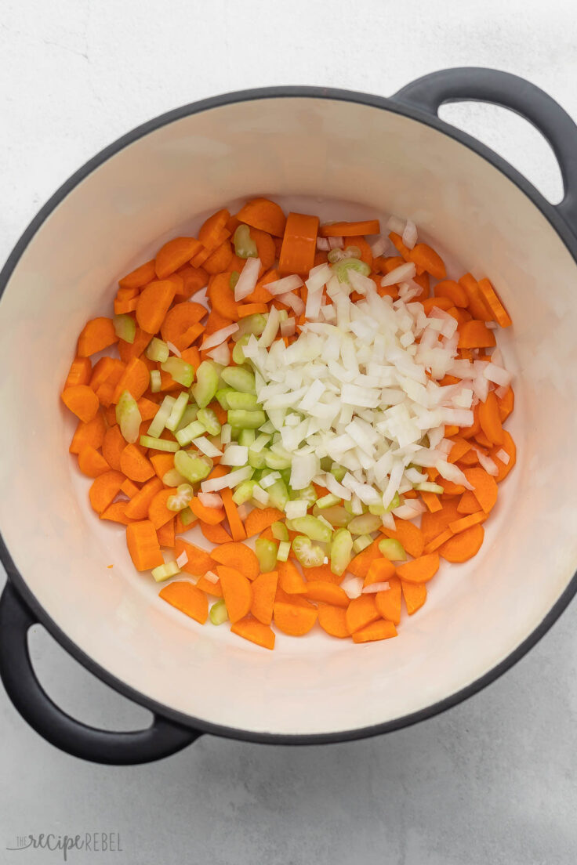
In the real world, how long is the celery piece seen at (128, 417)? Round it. 1 in
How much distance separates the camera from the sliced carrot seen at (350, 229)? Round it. 17 in
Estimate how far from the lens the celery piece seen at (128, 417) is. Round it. 17 in
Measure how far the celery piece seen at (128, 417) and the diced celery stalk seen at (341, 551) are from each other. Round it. 4 in
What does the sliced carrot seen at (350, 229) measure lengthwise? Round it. 1 in
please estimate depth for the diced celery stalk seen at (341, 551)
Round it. 17 in
